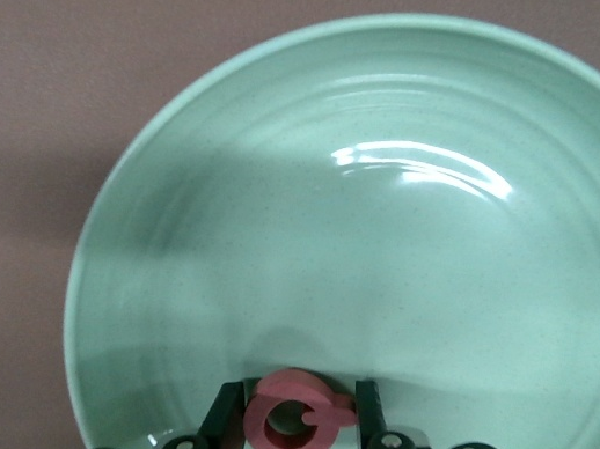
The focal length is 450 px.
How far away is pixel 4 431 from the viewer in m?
0.172

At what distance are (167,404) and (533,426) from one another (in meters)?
0.128

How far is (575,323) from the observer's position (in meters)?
0.143

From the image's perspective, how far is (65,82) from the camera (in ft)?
0.499

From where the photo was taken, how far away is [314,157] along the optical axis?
0.144 meters

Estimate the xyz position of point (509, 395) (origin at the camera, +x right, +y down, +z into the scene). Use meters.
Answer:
(0.073, 0.059, 0.149)

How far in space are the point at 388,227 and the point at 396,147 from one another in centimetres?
2.6

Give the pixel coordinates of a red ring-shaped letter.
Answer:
[290,420]

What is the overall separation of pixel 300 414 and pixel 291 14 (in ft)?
0.437

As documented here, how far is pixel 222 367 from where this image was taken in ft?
0.512

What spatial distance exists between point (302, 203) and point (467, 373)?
8.2 cm

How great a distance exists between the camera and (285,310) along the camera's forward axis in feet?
0.500

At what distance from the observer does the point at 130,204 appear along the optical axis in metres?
0.136

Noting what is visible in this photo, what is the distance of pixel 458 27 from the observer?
0.116 m

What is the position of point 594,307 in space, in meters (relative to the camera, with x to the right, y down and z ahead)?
(0.098, 0.027, 0.141)

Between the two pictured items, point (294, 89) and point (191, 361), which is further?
point (191, 361)
